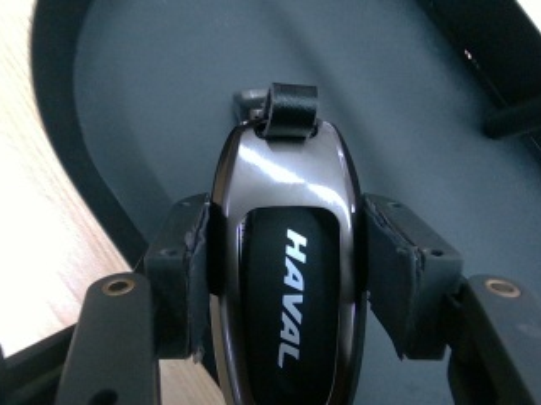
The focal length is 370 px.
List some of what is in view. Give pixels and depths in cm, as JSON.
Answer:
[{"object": "HAVAL car key fob", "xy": [284, 253], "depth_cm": 8.4}, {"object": "dark oval tray", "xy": [151, 76], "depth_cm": 14.7}]

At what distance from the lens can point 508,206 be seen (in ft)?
0.502

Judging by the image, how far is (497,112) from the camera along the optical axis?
5.93 inches

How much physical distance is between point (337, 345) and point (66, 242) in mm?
113

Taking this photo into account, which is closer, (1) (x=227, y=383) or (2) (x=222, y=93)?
(1) (x=227, y=383)

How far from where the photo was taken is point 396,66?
6.02 inches

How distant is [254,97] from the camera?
147 mm

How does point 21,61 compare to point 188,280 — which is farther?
point 21,61

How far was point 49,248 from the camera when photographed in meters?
0.141

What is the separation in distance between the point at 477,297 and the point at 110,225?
0.127m

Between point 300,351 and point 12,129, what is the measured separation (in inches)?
5.51

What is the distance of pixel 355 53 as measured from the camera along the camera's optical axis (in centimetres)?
15.2

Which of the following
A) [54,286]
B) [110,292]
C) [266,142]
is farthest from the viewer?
[54,286]

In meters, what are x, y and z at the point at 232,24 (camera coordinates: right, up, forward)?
(-0.016, 0.073, 0.149)

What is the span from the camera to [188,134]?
14.7 cm

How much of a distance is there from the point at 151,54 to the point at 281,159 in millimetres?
94

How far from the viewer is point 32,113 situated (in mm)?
143

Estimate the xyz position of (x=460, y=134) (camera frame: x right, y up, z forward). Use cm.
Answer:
(7.8, 2.8, 15.3)
